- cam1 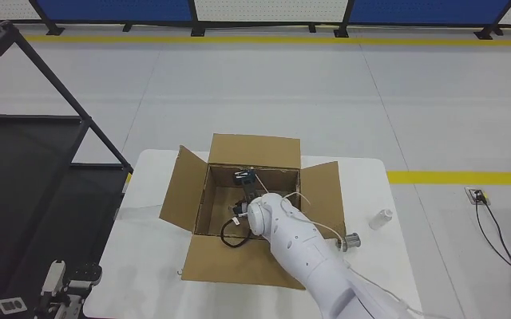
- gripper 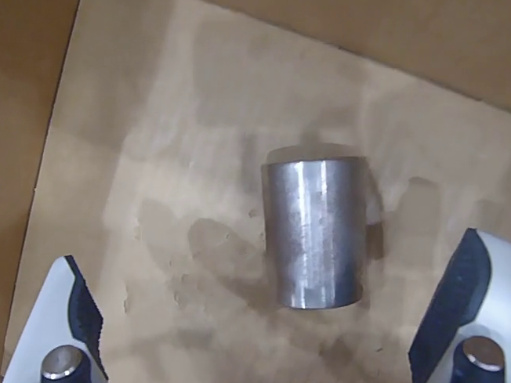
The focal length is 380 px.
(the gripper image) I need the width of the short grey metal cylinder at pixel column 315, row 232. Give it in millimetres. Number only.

36

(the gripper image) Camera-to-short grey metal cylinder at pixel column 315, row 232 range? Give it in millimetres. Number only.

133

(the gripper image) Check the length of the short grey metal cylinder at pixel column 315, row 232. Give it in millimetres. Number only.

53

